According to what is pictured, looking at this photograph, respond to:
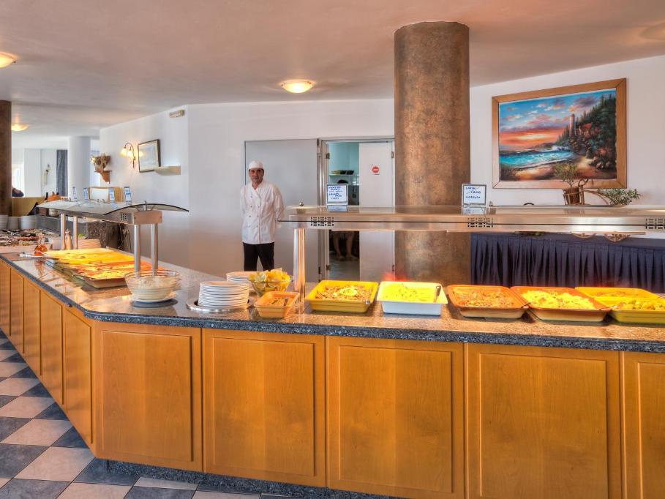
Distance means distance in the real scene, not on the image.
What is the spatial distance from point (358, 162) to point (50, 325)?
5060 millimetres

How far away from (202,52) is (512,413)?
4277mm

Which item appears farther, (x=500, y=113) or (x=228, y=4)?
(x=500, y=113)

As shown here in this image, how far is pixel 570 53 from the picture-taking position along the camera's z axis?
5.05 meters

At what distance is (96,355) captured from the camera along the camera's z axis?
258cm

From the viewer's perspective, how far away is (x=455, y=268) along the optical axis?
13.5ft

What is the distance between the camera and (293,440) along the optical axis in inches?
92.0

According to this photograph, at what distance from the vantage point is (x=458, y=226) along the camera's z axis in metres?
2.39

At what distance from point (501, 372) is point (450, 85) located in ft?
8.56

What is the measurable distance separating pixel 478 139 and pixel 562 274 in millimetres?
2148

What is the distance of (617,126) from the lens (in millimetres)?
5469

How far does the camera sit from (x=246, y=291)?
2641 mm

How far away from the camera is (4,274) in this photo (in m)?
4.80

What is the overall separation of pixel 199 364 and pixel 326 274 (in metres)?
5.18

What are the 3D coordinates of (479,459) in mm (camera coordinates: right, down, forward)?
(597, 851, 2133)

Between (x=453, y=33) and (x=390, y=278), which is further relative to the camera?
(x=390, y=278)

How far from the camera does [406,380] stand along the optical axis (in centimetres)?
220

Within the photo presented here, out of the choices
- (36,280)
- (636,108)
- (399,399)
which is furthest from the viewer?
(636,108)

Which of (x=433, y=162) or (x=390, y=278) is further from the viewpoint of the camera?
(x=390, y=278)

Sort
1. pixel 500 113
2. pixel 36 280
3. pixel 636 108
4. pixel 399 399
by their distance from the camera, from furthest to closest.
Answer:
pixel 500 113 → pixel 636 108 → pixel 36 280 → pixel 399 399

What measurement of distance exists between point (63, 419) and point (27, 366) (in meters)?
1.30

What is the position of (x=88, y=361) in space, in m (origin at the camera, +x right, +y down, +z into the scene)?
(-1.23, 0.56, 2.67)

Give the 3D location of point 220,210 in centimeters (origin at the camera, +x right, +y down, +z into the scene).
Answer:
(-165, -58, 782)
